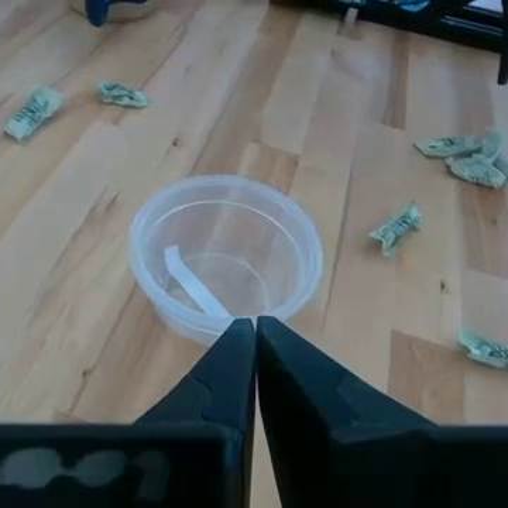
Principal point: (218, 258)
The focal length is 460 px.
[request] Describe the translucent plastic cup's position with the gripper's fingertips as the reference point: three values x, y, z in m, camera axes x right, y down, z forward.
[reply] (-0.005, -0.031, 0.204)
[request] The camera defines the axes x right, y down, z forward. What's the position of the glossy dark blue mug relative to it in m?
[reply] (-0.118, -0.231, 0.442)
